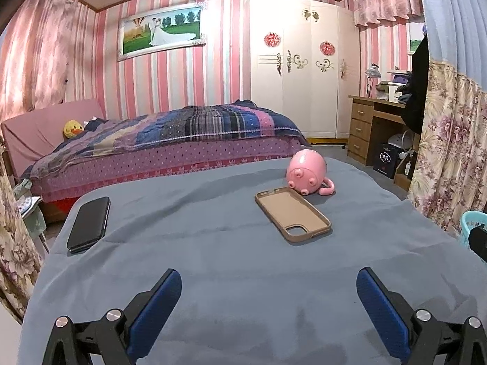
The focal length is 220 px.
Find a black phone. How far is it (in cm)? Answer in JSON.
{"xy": [89, 227], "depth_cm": 27.8}
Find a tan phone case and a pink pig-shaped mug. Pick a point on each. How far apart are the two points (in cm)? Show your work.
Tan phone case: at (284, 206), depth ≈ 36.6 cm
Pink pig-shaped mug: at (305, 177), depth ≈ 38.2 cm
Gap across the image ≈ 6.8 cm
Depth gap = 38.2 - 36.6 = 1.6 cm
Straight-line distance = √(gap across the image² + depth gap²) = √(6.8² + 1.6²) = 7.0 cm
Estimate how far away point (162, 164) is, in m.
1.118
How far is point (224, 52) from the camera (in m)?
2.357
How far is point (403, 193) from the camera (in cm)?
155.1
